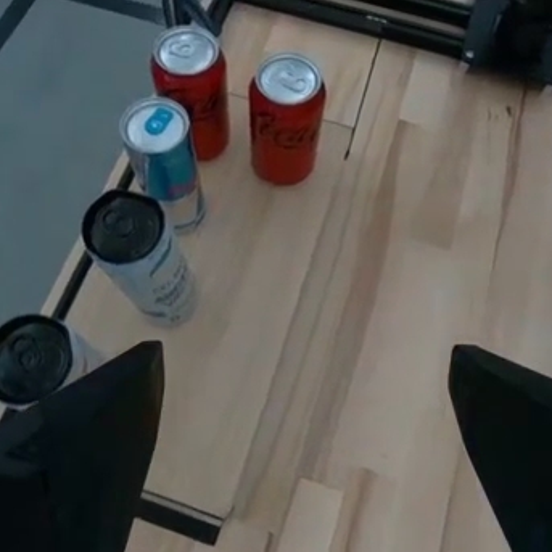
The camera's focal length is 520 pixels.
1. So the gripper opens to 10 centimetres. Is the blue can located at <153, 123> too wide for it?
No.
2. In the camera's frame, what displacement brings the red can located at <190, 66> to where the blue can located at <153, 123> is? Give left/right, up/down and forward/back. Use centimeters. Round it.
Left by 2 centimetres, down by 6 centimetres and back by 3 centimetres.
